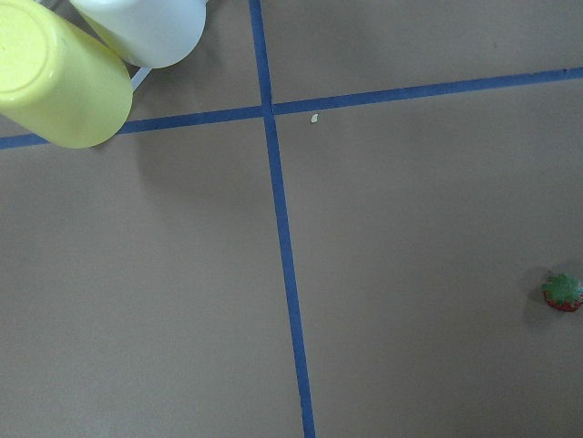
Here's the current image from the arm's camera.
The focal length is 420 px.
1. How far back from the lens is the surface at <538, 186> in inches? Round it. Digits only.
15
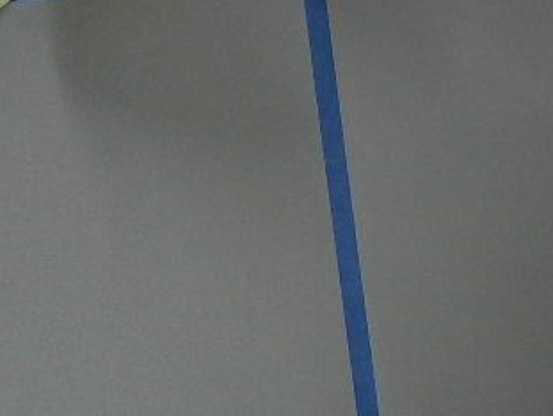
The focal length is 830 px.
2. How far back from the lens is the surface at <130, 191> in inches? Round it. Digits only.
15
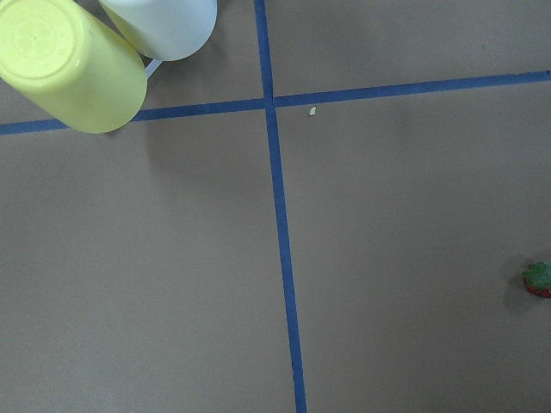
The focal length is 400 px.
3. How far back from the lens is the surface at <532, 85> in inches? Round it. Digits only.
15
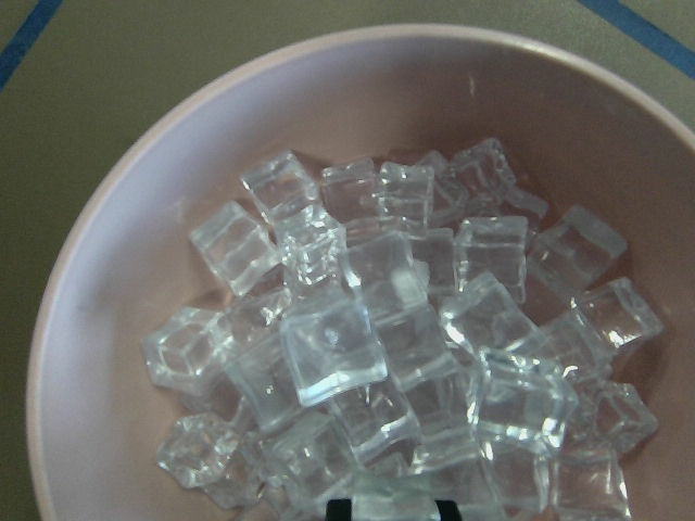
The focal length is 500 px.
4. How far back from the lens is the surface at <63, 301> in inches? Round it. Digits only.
5
